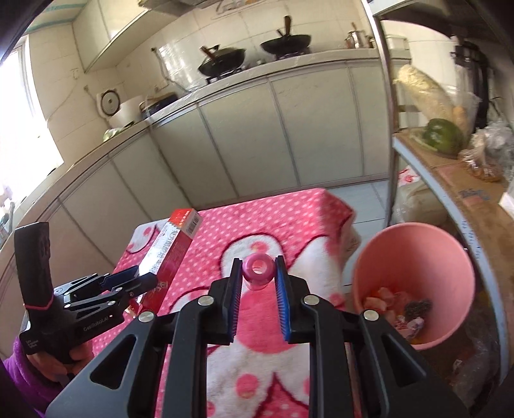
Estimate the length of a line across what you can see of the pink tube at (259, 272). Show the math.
Actual size ≈ 2.2 cm
Endpoints: (251, 254), (266, 285)
Apparent size = sqrt((266 - 251)^2 + (285 - 254)^2) = 34 px
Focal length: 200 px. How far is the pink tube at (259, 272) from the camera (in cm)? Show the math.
Depth = focal length * actual size / apparent size = 200 * 2.2 / 34 = 12.9 cm
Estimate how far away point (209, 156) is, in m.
1.120
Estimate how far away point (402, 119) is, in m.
0.409
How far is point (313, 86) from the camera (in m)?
0.777
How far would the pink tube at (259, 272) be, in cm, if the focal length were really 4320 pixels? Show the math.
Depth = focal length * actual size / apparent size = 4320 * 2.2 / 34 = 279.5 cm
